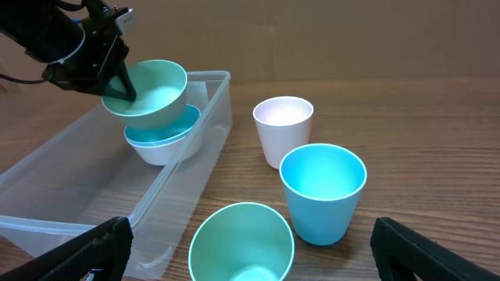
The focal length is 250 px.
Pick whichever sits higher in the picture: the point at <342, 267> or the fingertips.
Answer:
the fingertips
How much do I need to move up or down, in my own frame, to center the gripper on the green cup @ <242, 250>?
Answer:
11.6 cm down
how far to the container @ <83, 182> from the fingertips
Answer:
~34.1 cm
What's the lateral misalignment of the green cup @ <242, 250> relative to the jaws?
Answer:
0.5 cm left
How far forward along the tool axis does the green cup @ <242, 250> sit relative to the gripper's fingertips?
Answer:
~9.6 cm
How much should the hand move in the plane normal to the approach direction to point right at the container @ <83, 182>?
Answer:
22.8 cm left / 12.7 cm down
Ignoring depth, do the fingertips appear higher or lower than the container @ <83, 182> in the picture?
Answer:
lower
